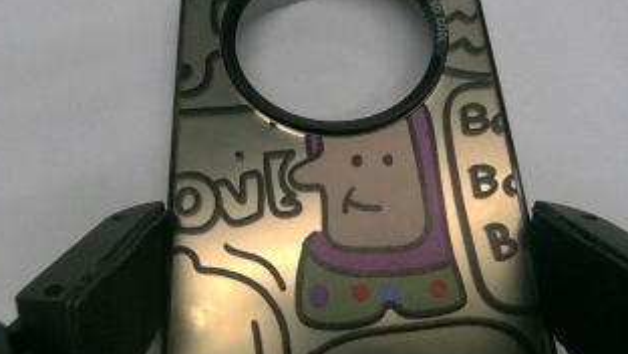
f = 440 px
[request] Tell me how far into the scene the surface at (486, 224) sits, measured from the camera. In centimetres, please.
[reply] 8.5 centimetres
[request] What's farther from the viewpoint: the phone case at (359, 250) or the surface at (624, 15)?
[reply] the surface at (624, 15)
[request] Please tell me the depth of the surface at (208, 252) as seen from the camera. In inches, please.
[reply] 3.3 inches
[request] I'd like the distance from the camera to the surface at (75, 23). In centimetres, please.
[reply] 12.4 centimetres
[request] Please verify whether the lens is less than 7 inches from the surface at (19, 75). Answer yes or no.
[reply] yes
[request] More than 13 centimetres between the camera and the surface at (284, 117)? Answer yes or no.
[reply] no
